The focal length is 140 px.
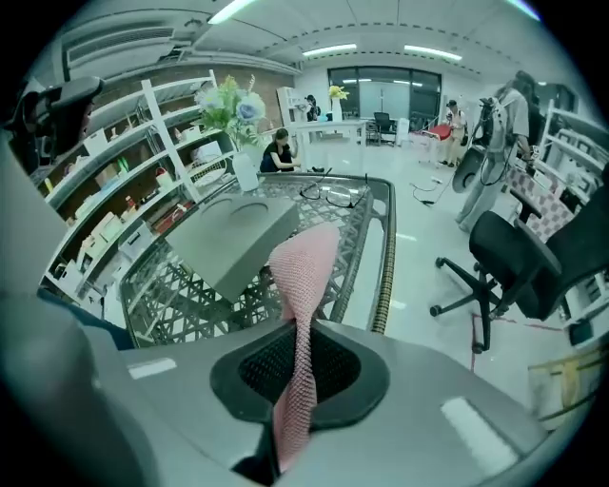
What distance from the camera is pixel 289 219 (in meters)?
0.234

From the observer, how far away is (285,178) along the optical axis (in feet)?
1.546

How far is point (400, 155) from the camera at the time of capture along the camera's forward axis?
8.588 ft

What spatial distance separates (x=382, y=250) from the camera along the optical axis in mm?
218

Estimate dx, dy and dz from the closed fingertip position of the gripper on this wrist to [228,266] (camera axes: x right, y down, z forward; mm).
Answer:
(-86, -28, 60)

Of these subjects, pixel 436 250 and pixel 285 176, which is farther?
pixel 436 250

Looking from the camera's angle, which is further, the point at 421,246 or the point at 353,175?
the point at 421,246

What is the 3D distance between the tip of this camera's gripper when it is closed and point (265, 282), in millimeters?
111

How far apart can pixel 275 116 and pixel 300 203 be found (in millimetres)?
4671

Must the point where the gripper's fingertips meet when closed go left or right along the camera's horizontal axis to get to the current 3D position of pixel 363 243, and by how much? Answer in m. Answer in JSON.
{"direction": "right", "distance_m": 0.110}

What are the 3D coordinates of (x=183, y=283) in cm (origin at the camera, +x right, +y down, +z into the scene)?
(-23.4, 7.3, 22.7)

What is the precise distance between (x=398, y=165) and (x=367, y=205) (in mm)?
2828

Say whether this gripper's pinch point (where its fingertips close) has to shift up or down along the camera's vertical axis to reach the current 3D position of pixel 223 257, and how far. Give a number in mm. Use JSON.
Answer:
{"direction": "up", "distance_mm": 39}

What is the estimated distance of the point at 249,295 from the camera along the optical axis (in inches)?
7.69

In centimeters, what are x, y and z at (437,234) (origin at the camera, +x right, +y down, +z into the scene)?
(121.2, -11.0, 102.4)

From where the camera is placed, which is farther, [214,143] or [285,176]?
[214,143]

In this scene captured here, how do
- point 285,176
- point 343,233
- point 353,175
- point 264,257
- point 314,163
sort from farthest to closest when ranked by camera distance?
point 314,163 > point 285,176 > point 353,175 > point 343,233 > point 264,257

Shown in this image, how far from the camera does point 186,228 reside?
9.98 inches

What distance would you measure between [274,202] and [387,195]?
27.4 centimetres

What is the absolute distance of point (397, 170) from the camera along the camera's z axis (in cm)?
202.8

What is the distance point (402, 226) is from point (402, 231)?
67 mm

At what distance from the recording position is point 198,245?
8.16 inches

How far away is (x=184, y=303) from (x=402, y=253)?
125.0cm

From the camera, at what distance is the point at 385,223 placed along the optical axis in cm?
25.5

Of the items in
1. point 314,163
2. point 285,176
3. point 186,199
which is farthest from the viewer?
point 314,163

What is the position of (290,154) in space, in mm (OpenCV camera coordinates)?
(-193, -1375, 1924)

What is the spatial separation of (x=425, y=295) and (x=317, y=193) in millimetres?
950
